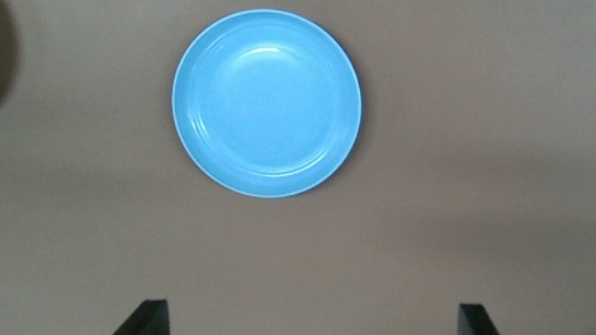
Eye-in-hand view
> In the wrist-mounted camera's frame, is an up or a down shift needed to point at the blue plate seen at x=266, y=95?
up
> Would the gripper still be short of the blue plate after advancing 60 cm in the direction it points? Yes or no?
no
> Which direction and how far sideways to align the fingertips with the blue plate?
7.6 cm to the left
